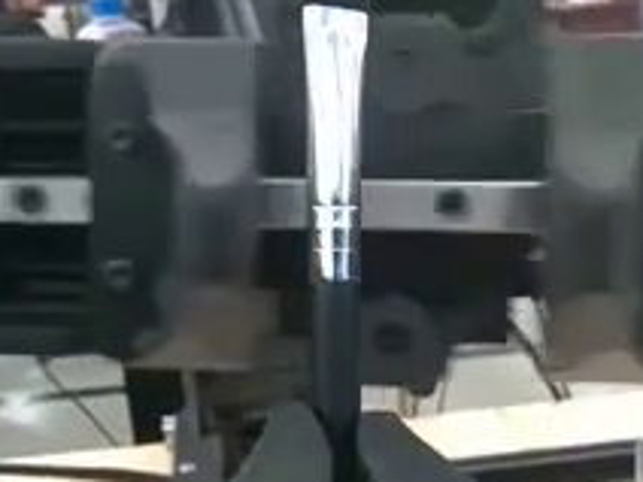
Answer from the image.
Of the spot at pixel <219, 419> and the spot at pixel <219, 116>, the one nearer the lens is the spot at pixel <219, 116>.
Of the spot at pixel <514, 228> and the spot at pixel <47, 435>, the one in front from the camera's view is the spot at pixel <514, 228>.
The z-distance from the camera to the spot at pixel <31, 189> is 7.3 in.
